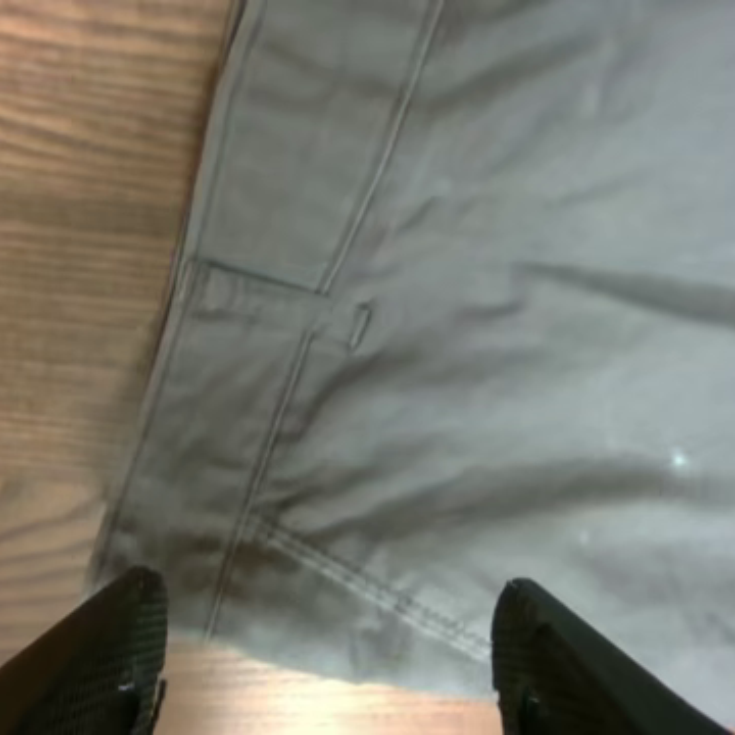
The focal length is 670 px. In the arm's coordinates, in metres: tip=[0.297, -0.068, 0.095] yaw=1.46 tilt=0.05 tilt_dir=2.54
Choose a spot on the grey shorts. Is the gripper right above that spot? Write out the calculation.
Grey shorts: pixel (574, 339)
Where the gripper would land: (324, 341)
Error right in the picture: about 0.072 m
Error up in the picture: about 0.001 m
Picture right, in the arm's axes = (cos(yaw), sin(yaw)) = (cos(1.46), sin(1.46)) = (0.111, 0.994)
Picture up, in the arm's axes = (-sin(yaw), cos(yaw)) = (-0.994, 0.111)
Move = error right * picture right + error up * picture up = 0.072 * (0.111, 0.994) + 0.001 * (-0.994, 0.111) = (0.007, 0.072) m
New position = tip + move = (0.297, -0.068) + (0.007, 0.072) = (0.304, 0.004) m
Length of the move = sqrt(0.007^2 + 0.072^2) = 0.072 m
Lined up (within 0.02 m)? 0.072 >= 0.02, so no
